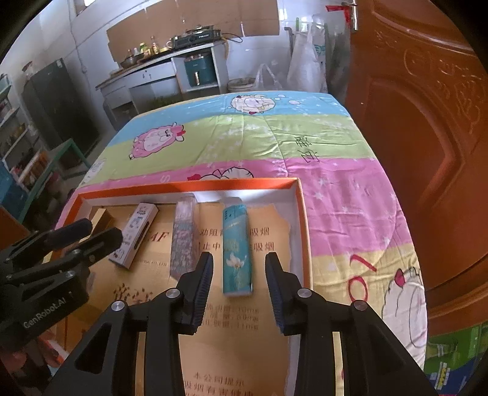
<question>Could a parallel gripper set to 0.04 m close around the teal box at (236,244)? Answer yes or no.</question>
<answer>yes</answer>
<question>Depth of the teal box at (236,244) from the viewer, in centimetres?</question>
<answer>Roughly 15.1 cm from the viewpoint.</answer>
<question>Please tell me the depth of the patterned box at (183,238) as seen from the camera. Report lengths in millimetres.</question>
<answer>The patterned box at (183,238) sits about 151 mm away.</answer>
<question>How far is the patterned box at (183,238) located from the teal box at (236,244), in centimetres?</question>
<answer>That's roughly 4.5 cm.</answer>
